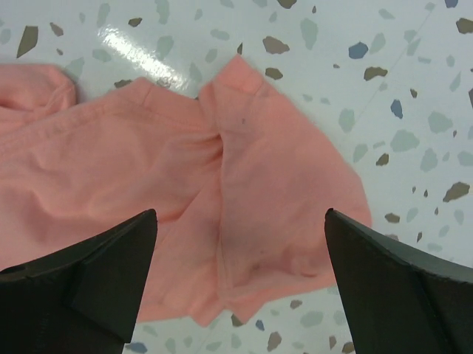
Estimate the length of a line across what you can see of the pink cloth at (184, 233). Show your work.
Actual size ≈ 17.7 cm
Edge pixels: (179, 95), (188, 314)
Apparent size = √((188 − 179)² + (314 − 95)²) = 219 px
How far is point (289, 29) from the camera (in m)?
0.220
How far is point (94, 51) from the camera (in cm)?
21.6
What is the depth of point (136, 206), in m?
0.208
